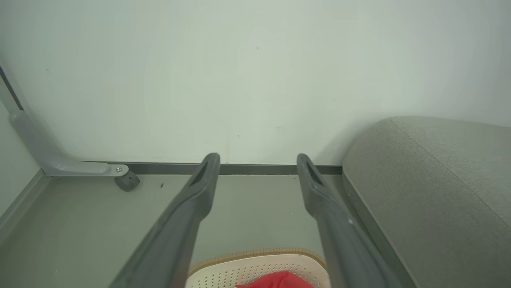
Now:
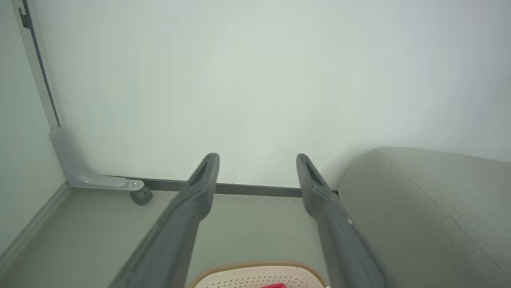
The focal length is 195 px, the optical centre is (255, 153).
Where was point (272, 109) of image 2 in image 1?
[266, 75]
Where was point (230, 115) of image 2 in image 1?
[217, 85]
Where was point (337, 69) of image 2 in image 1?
[343, 21]
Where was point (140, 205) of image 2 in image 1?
[127, 191]
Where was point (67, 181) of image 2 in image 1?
[42, 170]
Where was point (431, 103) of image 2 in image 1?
[452, 62]
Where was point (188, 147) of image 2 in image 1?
[172, 124]
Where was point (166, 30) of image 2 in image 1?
out of view
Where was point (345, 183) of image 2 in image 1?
[351, 158]
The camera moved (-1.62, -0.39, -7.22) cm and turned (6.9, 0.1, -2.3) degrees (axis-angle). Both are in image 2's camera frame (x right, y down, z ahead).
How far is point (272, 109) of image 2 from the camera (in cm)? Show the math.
Same point in image 1: (266, 75)
Lens distortion: small
Without the rotation = (266, 75) rotated by (-6.9, -0.1, 2.3) degrees = (268, 102)
Disparity in y = 102 - 109 = -7 px, too small to triangulate
Depth by eye ~ 57.0 cm
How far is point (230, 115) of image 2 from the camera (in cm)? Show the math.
Same point in image 1: (217, 85)
Lens distortion: small
Without the rotation = (217, 85) rotated by (-6.9, -0.1, 2.3) degrees = (220, 109)
Disparity in x = 220 - 230 = -10 px
Pixels from centre = 220 - 255 = -35 px
Depth = (focal length * move right - pixels from centre * move ahead) / disparity = (195 * (-1.62) - (-35) * (-7.22)) / (-10) = (-315.9 - 252.7) / (-10) = -568.6 / (-10) = 56.9 cm
